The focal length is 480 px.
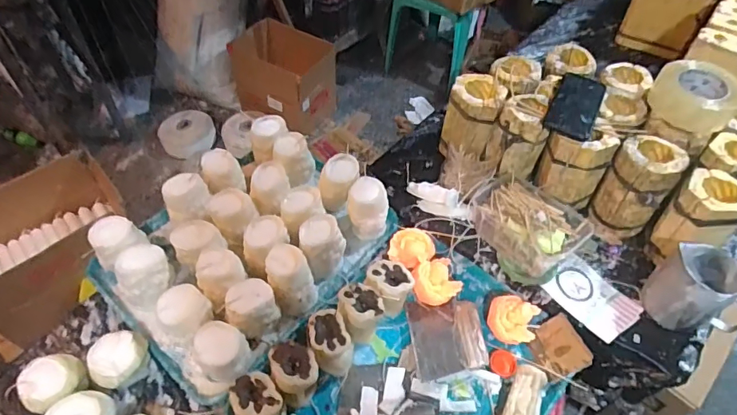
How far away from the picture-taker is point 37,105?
180.7 centimetres

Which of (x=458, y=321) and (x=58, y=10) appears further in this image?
(x=58, y=10)

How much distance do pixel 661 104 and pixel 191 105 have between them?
1896 millimetres

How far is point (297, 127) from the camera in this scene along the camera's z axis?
77.20 inches

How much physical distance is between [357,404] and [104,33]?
143.5 centimetres

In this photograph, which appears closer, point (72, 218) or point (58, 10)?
point (72, 218)

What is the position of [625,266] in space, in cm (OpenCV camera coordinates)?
(42.0, 9.6, 78.2)

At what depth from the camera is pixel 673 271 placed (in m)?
0.681

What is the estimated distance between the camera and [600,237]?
0.821 metres

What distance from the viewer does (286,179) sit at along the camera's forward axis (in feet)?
2.712

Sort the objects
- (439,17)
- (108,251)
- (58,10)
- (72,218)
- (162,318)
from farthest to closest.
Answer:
(439,17) → (58,10) → (72,218) → (108,251) → (162,318)

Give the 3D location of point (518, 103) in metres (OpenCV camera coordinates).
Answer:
(0.252, -0.174, 0.802)

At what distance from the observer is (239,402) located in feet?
2.011

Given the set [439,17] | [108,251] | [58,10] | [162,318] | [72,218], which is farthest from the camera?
[439,17]

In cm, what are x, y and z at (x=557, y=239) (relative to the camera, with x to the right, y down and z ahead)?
(28.7, 4.8, 72.6)

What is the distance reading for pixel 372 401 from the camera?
2.226ft

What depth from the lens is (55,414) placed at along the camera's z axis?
60.3cm

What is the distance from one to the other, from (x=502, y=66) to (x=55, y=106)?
1.787 m

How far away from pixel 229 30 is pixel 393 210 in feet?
5.277

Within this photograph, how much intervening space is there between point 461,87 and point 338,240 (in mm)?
337

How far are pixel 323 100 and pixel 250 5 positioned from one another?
587 mm

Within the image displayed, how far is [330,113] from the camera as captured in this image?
2035 millimetres

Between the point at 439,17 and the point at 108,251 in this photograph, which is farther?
the point at 439,17
